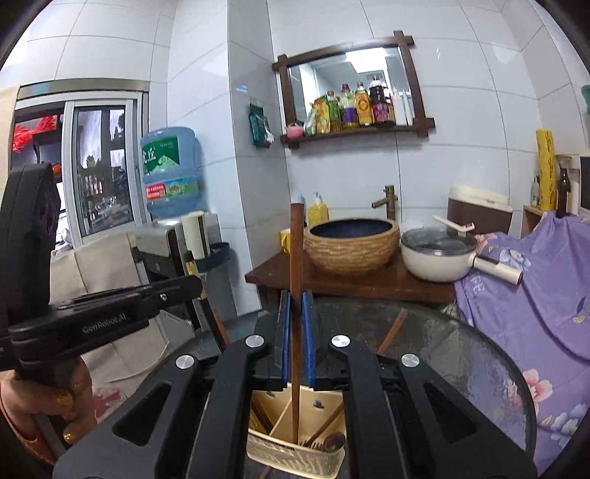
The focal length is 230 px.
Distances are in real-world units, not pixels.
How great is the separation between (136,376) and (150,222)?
841mm

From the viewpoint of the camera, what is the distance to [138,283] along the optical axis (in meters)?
0.926

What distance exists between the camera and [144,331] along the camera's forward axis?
92.7 cm

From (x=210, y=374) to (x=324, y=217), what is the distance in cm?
111.7

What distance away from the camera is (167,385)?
0.051 meters

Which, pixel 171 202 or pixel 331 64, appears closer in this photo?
pixel 171 202

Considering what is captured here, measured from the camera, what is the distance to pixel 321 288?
0.760 meters

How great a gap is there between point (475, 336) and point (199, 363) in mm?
569

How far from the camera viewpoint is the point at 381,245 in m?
0.726

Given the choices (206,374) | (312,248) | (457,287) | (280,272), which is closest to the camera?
(206,374)

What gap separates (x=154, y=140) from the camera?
0.732 m

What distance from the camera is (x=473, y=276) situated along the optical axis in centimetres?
54.9

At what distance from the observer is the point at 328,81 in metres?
0.973

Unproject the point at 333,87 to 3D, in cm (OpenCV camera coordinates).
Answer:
(20.2, -77.6, 97.2)

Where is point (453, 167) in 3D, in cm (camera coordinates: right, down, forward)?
(73.5, -32.8, 83.0)

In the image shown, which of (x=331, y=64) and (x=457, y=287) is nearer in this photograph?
(x=457, y=287)

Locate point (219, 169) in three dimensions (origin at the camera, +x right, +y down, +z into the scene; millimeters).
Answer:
(-328, -299, 918)

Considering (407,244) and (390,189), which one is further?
(390,189)

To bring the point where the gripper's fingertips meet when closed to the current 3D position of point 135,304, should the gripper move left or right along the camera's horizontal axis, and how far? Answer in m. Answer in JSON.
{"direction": "left", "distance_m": 0.080}

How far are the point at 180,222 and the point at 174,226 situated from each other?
0.030 m

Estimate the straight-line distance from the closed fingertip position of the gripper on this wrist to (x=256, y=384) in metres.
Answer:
0.068

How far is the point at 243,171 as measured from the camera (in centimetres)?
91.1

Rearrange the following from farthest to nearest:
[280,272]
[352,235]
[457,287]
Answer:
[352,235], [280,272], [457,287]

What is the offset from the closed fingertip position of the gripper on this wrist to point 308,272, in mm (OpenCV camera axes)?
(52, 97, 736)

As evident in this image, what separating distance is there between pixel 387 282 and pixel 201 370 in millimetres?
731

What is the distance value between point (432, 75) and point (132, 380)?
2163mm

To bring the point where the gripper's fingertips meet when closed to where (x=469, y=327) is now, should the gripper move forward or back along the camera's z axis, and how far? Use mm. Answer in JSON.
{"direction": "forward", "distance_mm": 268}
